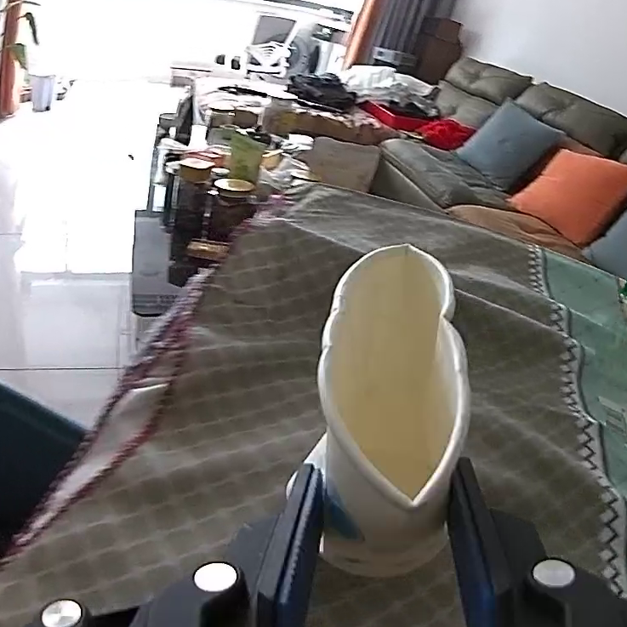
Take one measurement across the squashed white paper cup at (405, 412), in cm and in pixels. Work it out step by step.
Physical size ≈ 3.0 cm
Opposite edges: (320, 403), (470, 420)
Size in pixels = √((470 − 320)² + (420 − 403)²) = 151 px
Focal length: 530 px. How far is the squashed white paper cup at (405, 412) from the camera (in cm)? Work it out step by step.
Distance from the camera = focal length × physical size / size in pixels = 530 × 3.0 / 151 = 10.5 cm
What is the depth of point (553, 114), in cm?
219.3
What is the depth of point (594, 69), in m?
2.26
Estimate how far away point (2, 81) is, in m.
2.30
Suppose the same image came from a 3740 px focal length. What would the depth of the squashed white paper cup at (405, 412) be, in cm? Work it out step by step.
Distance from the camera = focal length × physical size / size in pixels = 3740 × 3.0 / 151 = 74.3 cm
